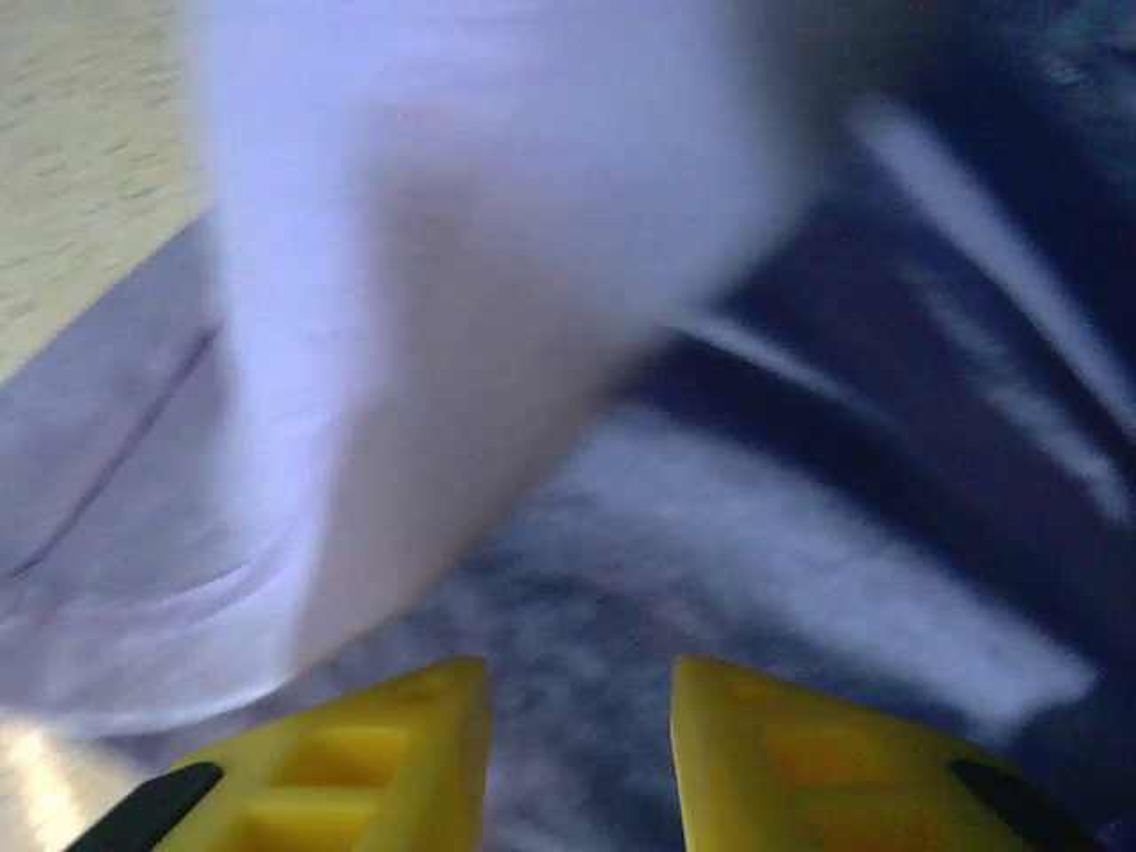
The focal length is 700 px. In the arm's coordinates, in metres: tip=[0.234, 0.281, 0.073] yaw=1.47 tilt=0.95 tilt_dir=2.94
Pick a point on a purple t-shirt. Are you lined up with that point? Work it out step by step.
Purple t-shirt: at (444, 267)
Where the gripper would land, going straight down: (540, 729)
Offset right in the picture ≈ -0.029 m
Offset up in the picture ≈ 0.120 m
Picture right, in the arm's axes = (cos(yaw), sin(yaw)) = (cos(1.47), sin(1.47)) = (0.101, 0.995)
Picture up, in the arm's axes = (-sin(yaw), cos(yaw)) = (-0.995, 0.101)
Move = offset right × picture right + offset up × picture up = -0.029 × (0.101, 0.995) + 0.120 × (-0.995, 0.101) = (-0.122, -0.017) m
Goal = tip + move = (0.234, 0.281) + (-0.122, -0.017) = (0.112, 0.264) m
Distance to move = √((-0.122)² + (-0.017)²) = 0.123 m
Lined up (within 0.02 m)? 0.123 ≥ 0.02, so no
